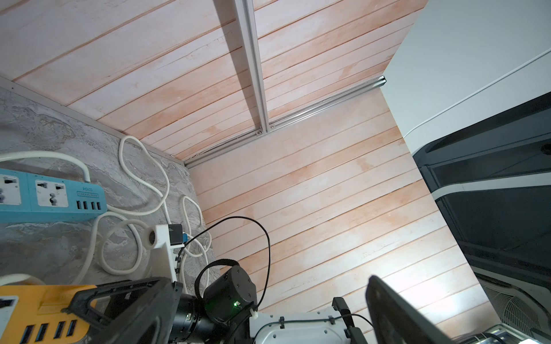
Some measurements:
Give the lateral move that would center the gripper on the blue power strip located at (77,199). Left by 28 centimetres
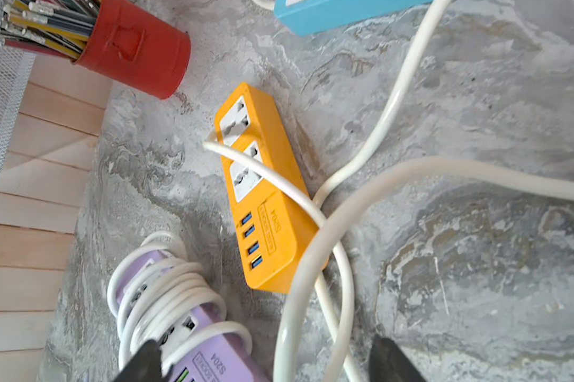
Give the lateral move that would center the gripper on the red pencil cup. Left by 16 centimetres
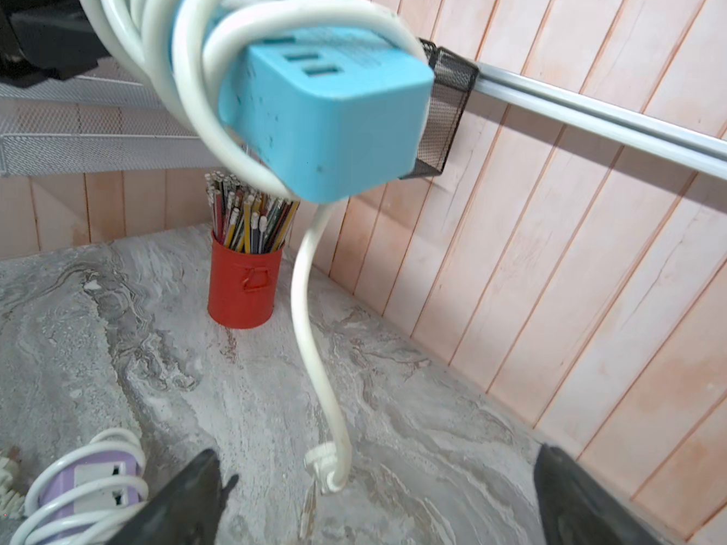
Give the lateral move that would center the gripper on the red pencil cup. Left by 19 centimetres
